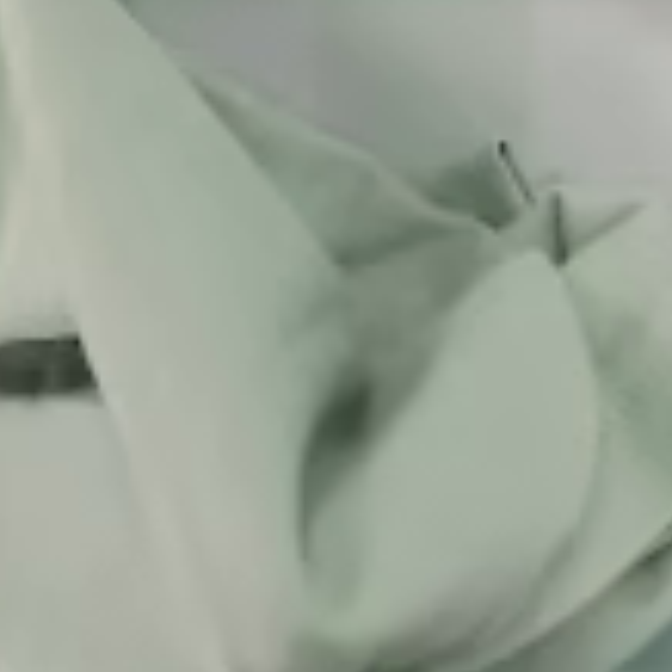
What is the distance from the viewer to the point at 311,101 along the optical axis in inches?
9.34

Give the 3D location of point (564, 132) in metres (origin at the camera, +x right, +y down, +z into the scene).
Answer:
(0.034, -0.030, 0.215)

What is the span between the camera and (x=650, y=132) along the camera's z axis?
0.207 metres

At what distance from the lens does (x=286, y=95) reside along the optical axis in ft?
0.785

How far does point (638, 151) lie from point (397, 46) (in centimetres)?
4.2

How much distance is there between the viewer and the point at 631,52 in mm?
205

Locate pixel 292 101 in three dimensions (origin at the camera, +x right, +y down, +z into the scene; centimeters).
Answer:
(-0.7, -3.9, 23.9)

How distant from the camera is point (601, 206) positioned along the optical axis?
0.213m

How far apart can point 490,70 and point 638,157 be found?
0.087 ft

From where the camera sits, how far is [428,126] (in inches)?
8.92

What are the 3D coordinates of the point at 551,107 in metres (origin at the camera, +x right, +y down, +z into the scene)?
(0.032, -0.034, 0.214)

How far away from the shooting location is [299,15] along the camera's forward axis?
0.767 ft

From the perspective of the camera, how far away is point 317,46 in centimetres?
23.4

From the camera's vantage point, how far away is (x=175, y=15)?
24.8cm

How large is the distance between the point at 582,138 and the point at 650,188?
13 mm
